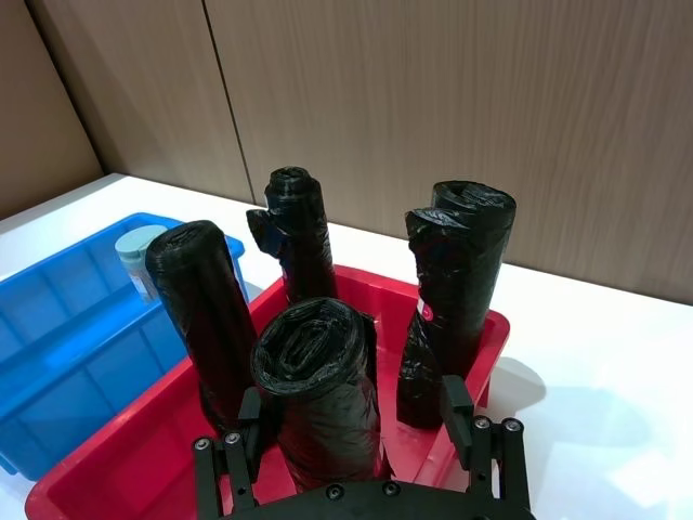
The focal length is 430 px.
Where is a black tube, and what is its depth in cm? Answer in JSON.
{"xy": [188, 260], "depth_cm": 21.4}
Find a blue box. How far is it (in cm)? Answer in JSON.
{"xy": [63, 306], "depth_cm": 43.1}
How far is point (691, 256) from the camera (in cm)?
35.3
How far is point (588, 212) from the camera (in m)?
0.380
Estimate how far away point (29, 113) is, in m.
0.709
